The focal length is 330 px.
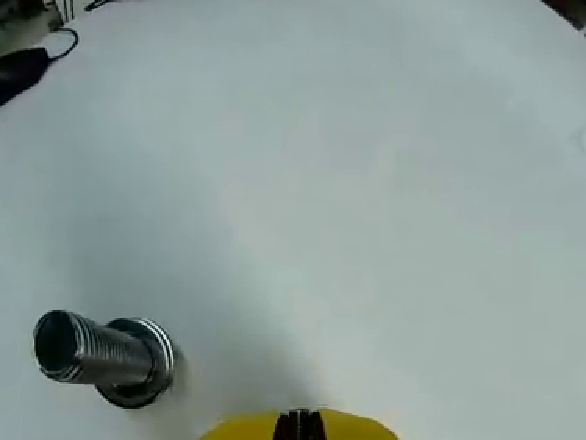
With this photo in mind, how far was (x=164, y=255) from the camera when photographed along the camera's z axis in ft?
0.48

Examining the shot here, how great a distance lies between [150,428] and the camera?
0.11 meters

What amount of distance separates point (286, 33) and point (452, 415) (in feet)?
0.93

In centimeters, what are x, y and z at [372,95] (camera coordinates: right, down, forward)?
(5.3, -8.5, 20.8)

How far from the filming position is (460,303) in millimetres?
144

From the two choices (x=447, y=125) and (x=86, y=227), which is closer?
(x=86, y=227)

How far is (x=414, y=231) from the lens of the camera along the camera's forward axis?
0.527ft

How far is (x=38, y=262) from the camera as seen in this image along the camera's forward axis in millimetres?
141

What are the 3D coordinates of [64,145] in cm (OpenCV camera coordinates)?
(-15.2, -5.6, 18.0)

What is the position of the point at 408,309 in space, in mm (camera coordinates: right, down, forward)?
(54, 40, 141)

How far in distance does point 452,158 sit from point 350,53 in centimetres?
11.5

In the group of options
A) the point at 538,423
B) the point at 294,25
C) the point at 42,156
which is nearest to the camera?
the point at 538,423

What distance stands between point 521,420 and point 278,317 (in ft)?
0.45

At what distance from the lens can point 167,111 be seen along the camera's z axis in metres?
0.19

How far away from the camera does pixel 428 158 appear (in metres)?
0.18

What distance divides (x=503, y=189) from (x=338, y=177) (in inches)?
4.36

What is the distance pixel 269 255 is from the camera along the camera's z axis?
0.15 meters

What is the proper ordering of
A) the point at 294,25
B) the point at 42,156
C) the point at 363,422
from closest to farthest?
the point at 363,422
the point at 42,156
the point at 294,25

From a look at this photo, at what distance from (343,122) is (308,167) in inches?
1.67

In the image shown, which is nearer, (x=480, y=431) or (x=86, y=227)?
(x=480, y=431)

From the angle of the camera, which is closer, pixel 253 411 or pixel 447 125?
pixel 253 411

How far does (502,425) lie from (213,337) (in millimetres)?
147

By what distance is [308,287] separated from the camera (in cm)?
14.4
